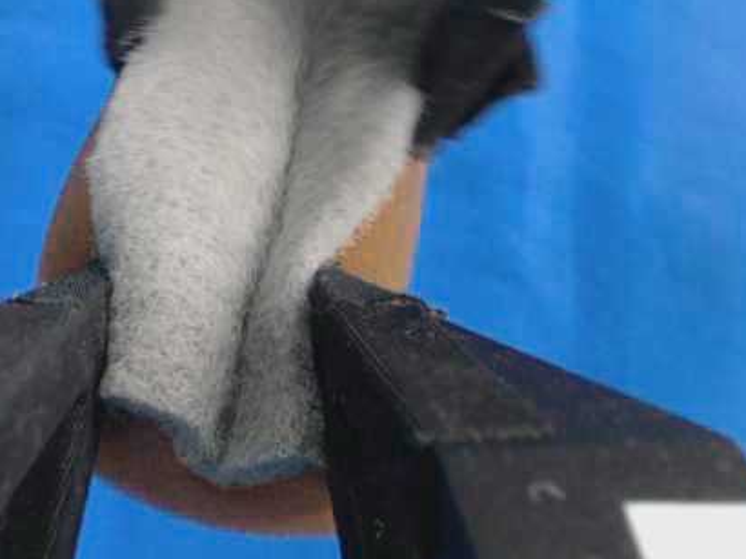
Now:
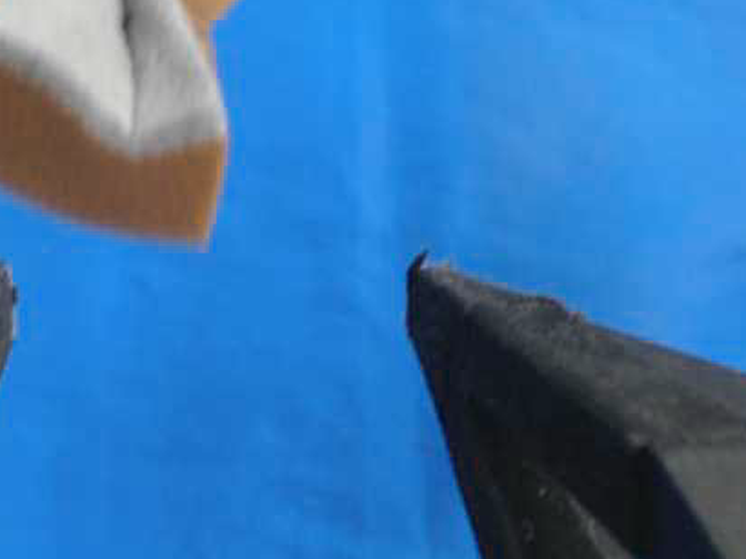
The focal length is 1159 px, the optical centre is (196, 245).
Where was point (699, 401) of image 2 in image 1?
on the gripper
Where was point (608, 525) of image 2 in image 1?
on the gripper
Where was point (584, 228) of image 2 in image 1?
out of view
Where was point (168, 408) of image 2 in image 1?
hidden
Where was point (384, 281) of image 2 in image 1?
[554, 248]
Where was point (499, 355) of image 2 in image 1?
on the gripper
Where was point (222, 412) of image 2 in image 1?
hidden
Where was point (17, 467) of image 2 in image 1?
hidden
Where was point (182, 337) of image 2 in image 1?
hidden
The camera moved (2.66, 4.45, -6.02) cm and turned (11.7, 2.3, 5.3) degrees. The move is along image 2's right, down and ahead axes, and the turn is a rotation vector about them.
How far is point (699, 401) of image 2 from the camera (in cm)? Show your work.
Match in image 1: it moves with the camera, so can't triangulate
Depth ≈ 10.2 cm
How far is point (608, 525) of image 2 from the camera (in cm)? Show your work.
Match in image 1: it moves with the camera, so can't triangulate
Depth ≈ 9.9 cm
